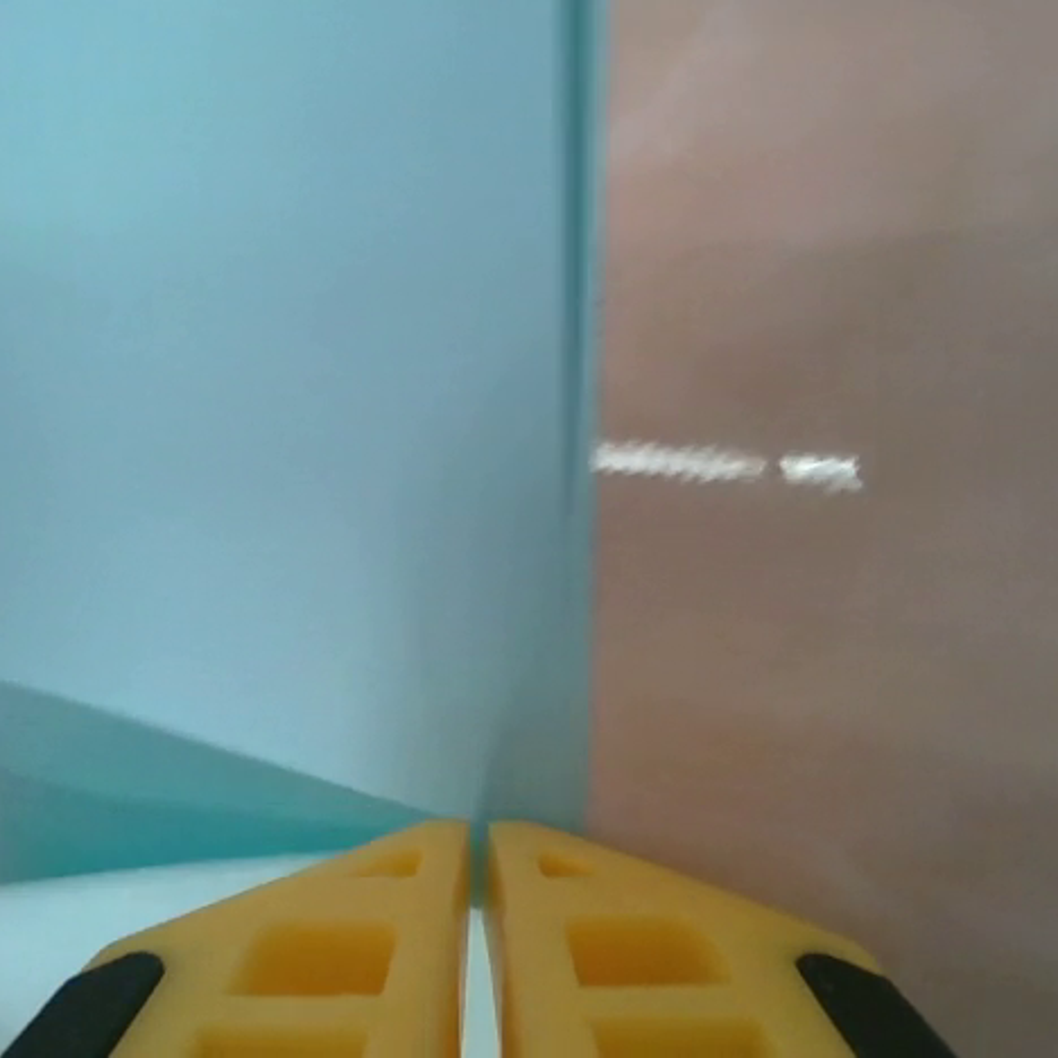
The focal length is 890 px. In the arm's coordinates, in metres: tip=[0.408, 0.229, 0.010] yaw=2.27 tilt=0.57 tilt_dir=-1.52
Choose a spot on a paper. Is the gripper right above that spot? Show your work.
Paper: pixel (245, 233)
Spot straight below the gripper: (492, 854)
Gap right in the picture ~ -0.028 m
Gap up in the picture ~ 0.066 m
Picture right, in the arm's axes = (cos(yaw), sin(yaw)) = (cos(2.27), sin(2.27)) = (-0.644, 0.765)
Picture up, in the arm's axes = (-sin(yaw), cos(yaw)) = (-0.765, -0.644)
Move = gap right * picture right + gap up * picture up = -0.028 * (-0.644, 0.765) + 0.066 * (-0.765, -0.644) = (-0.032, -0.064) m
Target = tip + move = (0.408, 0.229) + (-0.032, -0.064) = (0.376, 0.165) m
Length of the move = sqrt((-0.032)**2 + (-0.064)**2) = 0.072 m
Lined up (within 0.02 m)? 0.072 >= 0.02, so no
